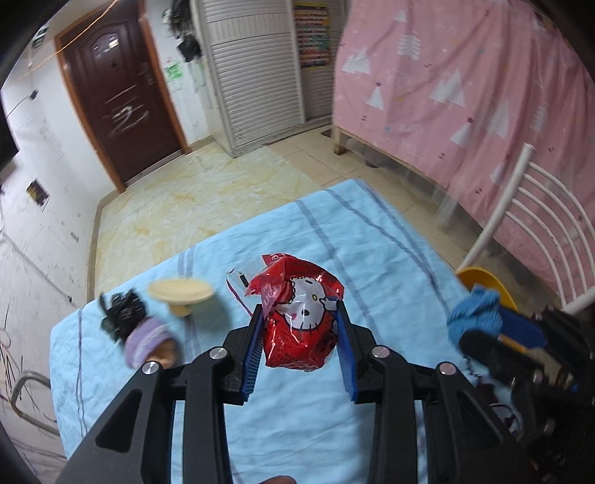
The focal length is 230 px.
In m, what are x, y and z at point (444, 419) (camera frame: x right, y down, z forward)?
(0.044, 0.050, 0.045)

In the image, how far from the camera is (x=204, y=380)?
0.206 feet

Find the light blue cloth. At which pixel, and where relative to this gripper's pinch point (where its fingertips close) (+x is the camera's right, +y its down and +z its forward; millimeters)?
(335, 231), offset (42, -60, 127)

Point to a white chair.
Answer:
[539,223]

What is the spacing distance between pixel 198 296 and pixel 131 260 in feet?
4.92

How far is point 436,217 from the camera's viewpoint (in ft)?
3.85

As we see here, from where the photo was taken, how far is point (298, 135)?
6.425ft

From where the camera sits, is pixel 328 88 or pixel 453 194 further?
pixel 328 88

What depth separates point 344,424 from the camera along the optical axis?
144 millimetres

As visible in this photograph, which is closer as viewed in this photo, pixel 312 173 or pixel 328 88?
pixel 312 173

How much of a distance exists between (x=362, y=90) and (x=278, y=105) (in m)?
0.84

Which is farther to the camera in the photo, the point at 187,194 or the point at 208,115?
the point at 208,115

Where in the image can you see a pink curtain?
[465,93]

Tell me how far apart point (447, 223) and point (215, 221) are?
141.8cm

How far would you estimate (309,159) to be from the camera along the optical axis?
1.70 metres

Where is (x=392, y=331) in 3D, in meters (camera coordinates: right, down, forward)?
(0.086, 0.071, 0.189)

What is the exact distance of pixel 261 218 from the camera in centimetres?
27.5

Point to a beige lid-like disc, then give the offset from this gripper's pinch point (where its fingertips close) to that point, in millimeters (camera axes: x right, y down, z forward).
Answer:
(180, 291), offset (-114, 2, 69)

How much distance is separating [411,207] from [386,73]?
0.86 meters

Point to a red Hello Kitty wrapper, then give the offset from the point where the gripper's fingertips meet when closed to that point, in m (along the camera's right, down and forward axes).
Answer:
[298, 320], offset (0.000, -0.004, -0.029)

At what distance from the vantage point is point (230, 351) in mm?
82

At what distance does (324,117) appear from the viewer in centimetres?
201.9
